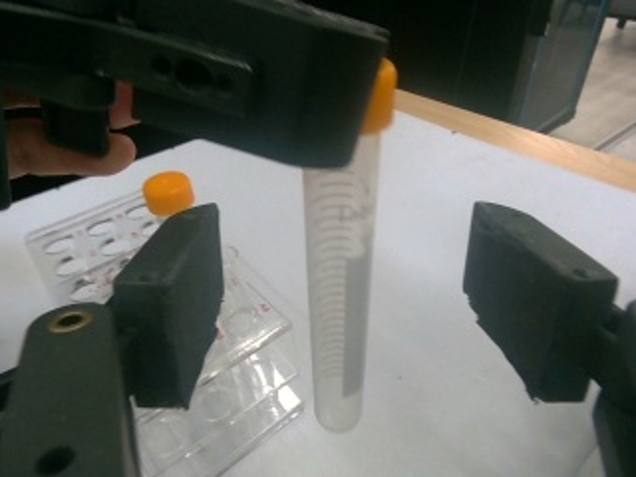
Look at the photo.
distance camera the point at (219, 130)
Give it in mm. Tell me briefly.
The estimated depth of the point at (219, 130) from the camera is 75 mm.
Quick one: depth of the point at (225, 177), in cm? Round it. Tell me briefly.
Looking through the camera, the point at (225, 177) is about 43 cm away.
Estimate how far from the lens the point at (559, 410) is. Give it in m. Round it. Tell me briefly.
The camera sees the point at (559, 410) at a depth of 0.23 m.
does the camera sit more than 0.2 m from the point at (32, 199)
Yes
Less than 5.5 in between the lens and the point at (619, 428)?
Yes
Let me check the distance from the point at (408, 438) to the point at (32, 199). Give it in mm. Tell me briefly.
Measured in 3D, the distance from the point at (408, 438) to the point at (32, 199) is 397 mm.
